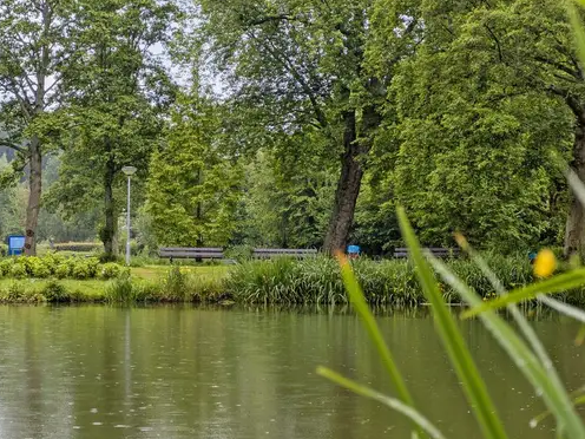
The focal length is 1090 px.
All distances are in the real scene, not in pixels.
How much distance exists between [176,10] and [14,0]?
16.5ft

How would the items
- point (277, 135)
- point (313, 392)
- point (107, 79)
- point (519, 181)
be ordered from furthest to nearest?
point (107, 79), point (277, 135), point (519, 181), point (313, 392)

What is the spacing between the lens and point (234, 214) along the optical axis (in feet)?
133

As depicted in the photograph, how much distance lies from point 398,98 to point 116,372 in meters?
14.9

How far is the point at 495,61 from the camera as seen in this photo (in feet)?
73.4

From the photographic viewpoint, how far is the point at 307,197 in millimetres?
41062

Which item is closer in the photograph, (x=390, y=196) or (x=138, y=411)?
(x=138, y=411)

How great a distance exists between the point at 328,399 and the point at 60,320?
9.52 meters

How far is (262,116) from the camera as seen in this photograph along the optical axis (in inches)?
1100

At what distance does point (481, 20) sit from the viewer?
21.6 metres

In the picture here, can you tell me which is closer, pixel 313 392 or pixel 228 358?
pixel 313 392

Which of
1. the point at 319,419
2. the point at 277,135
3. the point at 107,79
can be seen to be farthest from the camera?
the point at 107,79

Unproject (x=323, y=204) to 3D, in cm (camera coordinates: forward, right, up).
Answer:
(4082, 114, 54)

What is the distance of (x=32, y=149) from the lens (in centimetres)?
3308

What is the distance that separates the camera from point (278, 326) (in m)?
17.5

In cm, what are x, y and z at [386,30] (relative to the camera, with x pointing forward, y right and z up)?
(2466, 207, 421)

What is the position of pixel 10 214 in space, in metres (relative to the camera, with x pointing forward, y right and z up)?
(70.27, -18.54, 0.36)

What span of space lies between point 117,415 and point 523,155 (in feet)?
51.8

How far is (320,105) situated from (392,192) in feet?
11.7

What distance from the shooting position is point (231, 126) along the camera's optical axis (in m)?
28.4

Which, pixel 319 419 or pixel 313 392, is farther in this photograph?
pixel 313 392

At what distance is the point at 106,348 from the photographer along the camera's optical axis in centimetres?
1323

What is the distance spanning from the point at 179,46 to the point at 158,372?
65.0ft
